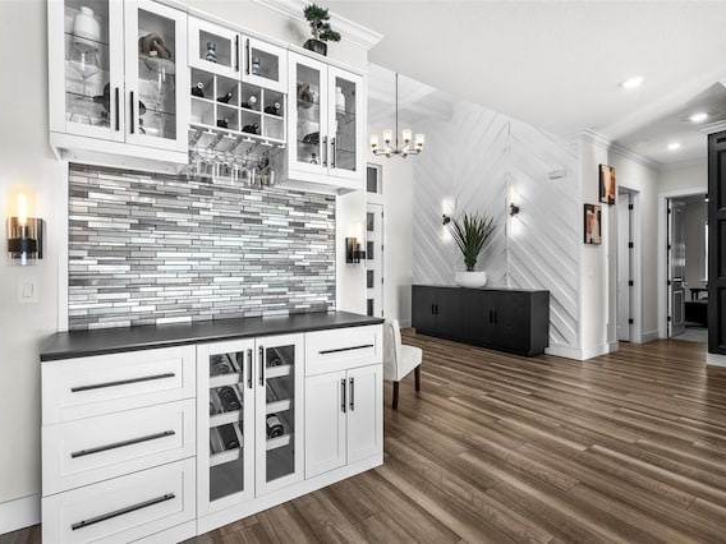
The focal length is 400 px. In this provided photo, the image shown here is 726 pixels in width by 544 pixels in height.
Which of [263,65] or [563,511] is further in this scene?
[263,65]

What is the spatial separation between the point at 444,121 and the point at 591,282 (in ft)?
11.9

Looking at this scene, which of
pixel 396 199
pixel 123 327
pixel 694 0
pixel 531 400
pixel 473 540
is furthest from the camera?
pixel 396 199

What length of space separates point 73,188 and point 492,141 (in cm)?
555

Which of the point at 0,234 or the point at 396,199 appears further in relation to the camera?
the point at 396,199

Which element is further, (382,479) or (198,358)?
(382,479)

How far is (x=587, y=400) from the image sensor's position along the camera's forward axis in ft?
11.7

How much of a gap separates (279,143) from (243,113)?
9.6 inches

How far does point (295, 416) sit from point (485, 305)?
4150mm

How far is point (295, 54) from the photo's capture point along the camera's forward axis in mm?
2356

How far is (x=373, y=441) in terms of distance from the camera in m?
2.37

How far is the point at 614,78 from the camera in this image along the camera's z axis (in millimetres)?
3666

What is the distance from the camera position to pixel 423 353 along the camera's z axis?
5.43 metres

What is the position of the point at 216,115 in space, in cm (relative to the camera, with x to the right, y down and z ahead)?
(-79, -84, 217)

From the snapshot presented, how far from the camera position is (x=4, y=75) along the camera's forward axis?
184 centimetres

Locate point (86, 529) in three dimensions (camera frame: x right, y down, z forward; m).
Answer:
(-1.08, 1.01, 1.59)

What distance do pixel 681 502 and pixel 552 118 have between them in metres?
4.08

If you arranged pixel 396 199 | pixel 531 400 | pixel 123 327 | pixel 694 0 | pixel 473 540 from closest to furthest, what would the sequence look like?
1. pixel 473 540
2. pixel 123 327
3. pixel 694 0
4. pixel 531 400
5. pixel 396 199

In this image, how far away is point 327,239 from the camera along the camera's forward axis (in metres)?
2.86

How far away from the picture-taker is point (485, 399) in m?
3.57

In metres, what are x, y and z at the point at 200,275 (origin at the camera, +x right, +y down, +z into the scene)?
(-0.96, 0.02, 2.37)

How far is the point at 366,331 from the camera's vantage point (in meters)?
2.36

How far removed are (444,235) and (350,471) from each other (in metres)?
5.25
